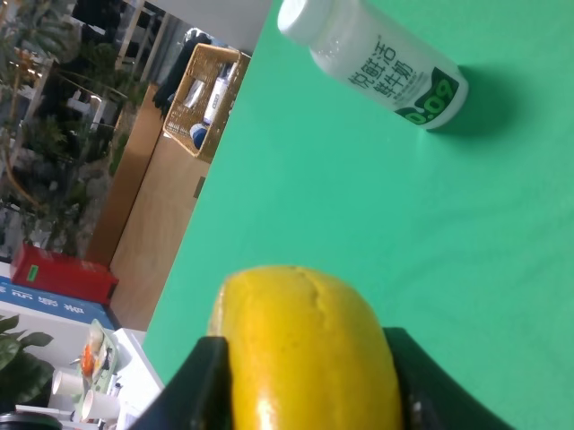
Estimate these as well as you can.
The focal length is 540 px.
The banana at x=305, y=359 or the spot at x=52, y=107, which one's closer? The banana at x=305, y=359
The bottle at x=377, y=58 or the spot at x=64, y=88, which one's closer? The bottle at x=377, y=58
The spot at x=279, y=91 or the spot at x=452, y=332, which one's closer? The spot at x=452, y=332
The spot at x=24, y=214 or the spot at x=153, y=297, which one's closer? The spot at x=153, y=297
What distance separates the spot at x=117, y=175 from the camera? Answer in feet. 11.5 ft
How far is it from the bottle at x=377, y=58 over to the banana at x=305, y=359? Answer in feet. 1.0 ft
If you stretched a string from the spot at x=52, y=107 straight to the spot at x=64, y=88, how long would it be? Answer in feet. 0.5 ft
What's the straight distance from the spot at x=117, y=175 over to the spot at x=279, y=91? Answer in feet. 9.8 ft
